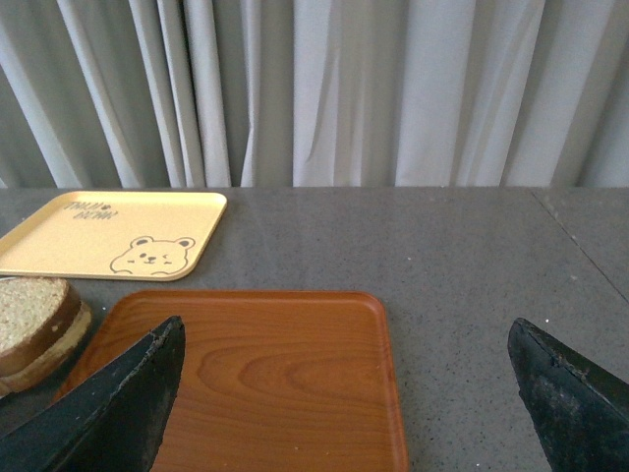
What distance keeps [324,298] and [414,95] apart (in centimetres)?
35.2

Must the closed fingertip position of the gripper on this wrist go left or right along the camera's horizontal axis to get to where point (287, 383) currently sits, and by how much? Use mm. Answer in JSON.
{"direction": "left", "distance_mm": 33}

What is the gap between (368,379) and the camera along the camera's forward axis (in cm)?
36.4

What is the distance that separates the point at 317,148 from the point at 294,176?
7.0 centimetres

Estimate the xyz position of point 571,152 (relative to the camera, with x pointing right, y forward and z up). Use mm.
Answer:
(435, 657, 149)

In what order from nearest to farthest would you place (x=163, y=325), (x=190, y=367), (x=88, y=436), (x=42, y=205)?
(x=88, y=436), (x=163, y=325), (x=190, y=367), (x=42, y=205)

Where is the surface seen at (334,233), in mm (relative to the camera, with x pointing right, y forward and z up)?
(29, 577, 10)

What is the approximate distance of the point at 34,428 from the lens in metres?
0.06

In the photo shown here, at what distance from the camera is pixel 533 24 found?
0.52 meters

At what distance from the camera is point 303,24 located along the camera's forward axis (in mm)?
543

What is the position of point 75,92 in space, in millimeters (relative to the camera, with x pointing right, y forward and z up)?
(-405, 656, 250)

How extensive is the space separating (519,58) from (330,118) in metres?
0.28

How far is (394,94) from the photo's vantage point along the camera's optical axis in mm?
625

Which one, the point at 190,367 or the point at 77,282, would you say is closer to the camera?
the point at 190,367

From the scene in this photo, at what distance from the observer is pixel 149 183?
0.74 meters

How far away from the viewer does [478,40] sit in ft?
1.79

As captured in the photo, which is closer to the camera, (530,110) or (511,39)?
(511,39)

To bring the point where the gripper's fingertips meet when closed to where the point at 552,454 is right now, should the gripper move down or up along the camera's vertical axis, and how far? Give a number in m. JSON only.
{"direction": "down", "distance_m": 0.024}

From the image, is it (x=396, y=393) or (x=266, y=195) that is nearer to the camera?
(x=396, y=393)

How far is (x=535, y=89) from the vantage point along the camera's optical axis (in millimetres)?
593

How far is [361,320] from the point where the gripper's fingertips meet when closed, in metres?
0.34

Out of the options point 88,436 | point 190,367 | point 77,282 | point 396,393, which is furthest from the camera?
point 77,282

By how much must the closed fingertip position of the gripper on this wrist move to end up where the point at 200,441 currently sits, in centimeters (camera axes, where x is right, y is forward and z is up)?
(-10.2, 21.8, -14.2)

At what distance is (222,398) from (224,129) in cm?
45.4

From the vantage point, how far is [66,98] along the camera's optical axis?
0.66 meters

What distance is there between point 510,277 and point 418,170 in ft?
0.83

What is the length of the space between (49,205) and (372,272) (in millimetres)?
546
